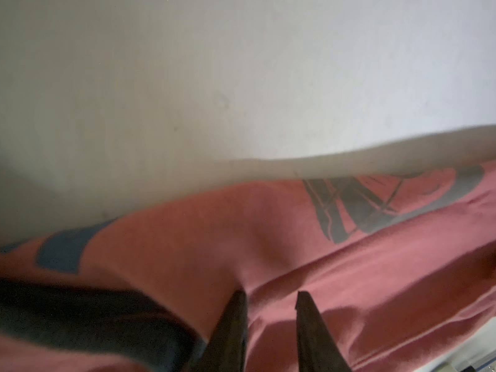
The red cloth at x=406, y=285 sits on which side of the fingers, left or right?
(a) left (b) right
Answer: (b)
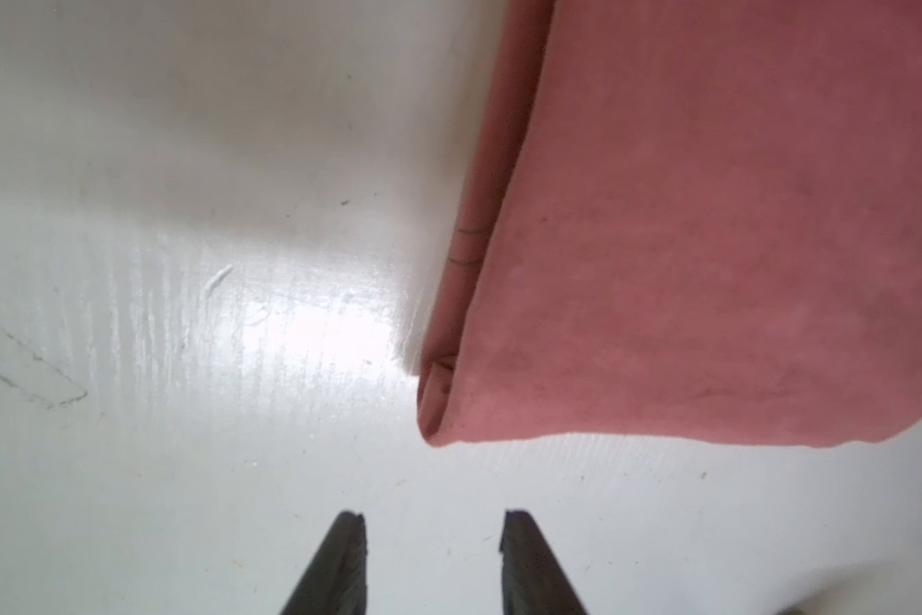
The red cloth at x=799, y=118 sits on which side of the fingers, left or right?
(a) left (b) right
Answer: (b)
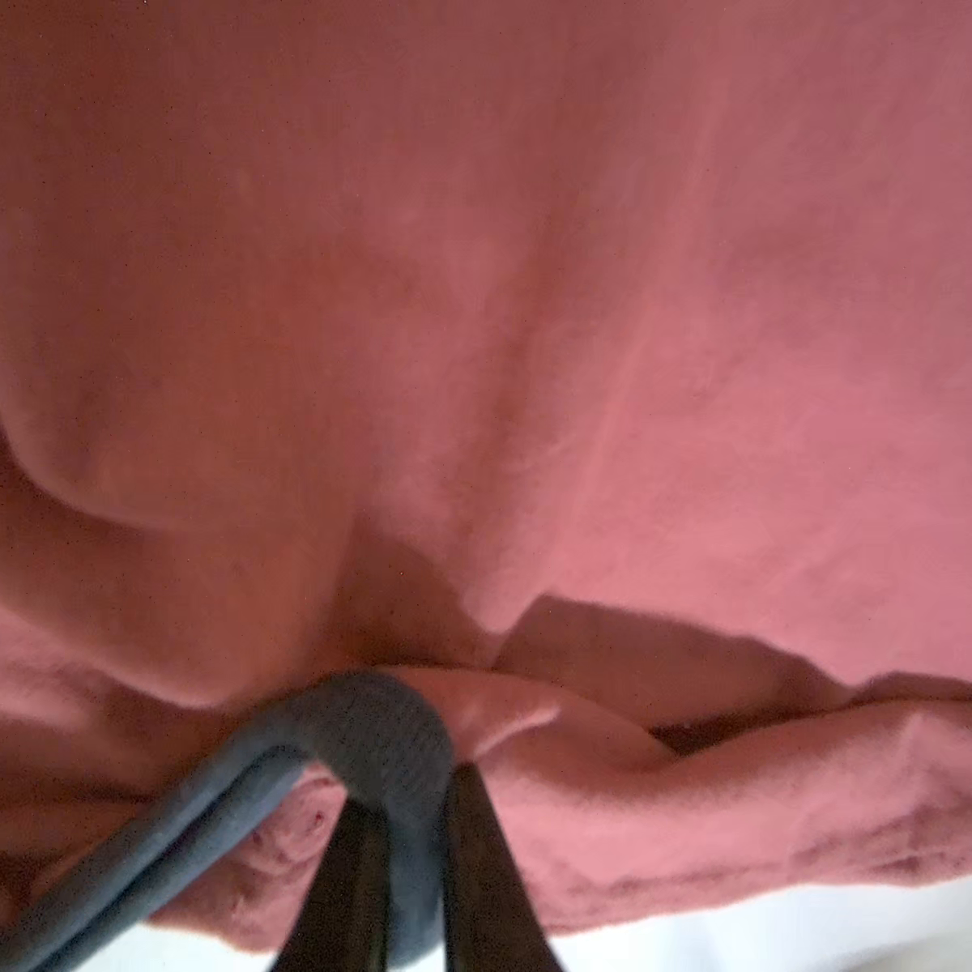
The red cloth at x=543, y=352 sits on which side of the fingers, left or right?
(a) left (b) right
Answer: (b)
